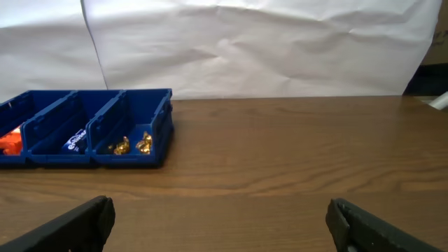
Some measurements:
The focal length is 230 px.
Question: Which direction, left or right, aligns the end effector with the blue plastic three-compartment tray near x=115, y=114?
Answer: From what I can see, left.

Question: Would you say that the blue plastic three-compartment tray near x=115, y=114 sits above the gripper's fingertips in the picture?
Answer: Yep.

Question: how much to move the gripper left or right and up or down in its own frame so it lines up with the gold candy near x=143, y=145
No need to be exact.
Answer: Go 15 centimeters to the left and 15 centimeters down.

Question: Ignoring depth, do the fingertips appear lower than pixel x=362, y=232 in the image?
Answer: Nope.

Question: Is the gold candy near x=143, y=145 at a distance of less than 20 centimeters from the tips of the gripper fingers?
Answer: nope

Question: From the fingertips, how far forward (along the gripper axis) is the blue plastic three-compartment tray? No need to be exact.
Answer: 30 centimeters from the fingertips.

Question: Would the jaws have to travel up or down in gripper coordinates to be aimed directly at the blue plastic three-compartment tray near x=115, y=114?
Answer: It's down.

